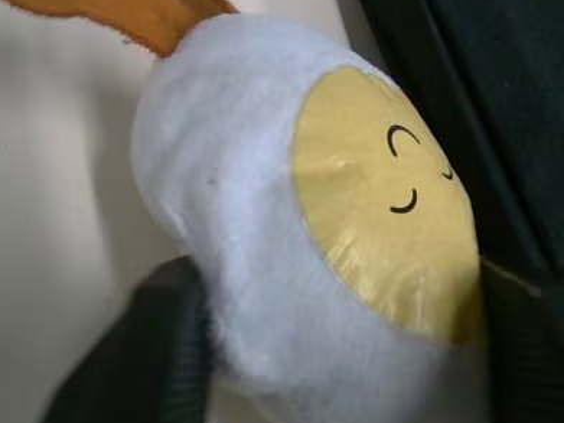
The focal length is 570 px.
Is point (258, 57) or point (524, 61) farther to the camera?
point (524, 61)

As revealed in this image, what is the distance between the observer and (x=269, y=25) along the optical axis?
0.322ft

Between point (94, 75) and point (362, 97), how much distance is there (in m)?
0.062

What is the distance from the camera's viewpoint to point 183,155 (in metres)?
0.085

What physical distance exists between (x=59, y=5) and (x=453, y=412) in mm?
94

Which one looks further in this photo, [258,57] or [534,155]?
[534,155]

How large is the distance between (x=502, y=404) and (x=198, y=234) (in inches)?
1.96

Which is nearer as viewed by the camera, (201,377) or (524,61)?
(201,377)

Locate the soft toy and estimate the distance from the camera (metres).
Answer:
(323,286), 0.079 metres

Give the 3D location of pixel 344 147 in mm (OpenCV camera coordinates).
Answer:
(9, -10, 87)

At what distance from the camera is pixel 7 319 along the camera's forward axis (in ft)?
0.313

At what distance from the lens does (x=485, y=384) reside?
82 millimetres

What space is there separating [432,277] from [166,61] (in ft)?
0.180

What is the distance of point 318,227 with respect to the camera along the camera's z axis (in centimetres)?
8.0

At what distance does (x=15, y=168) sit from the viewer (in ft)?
0.357

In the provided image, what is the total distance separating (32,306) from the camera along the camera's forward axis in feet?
0.322

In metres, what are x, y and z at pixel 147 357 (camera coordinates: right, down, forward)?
(-0.015, 0.017, 0.065)

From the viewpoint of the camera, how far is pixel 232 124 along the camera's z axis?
8.5 centimetres
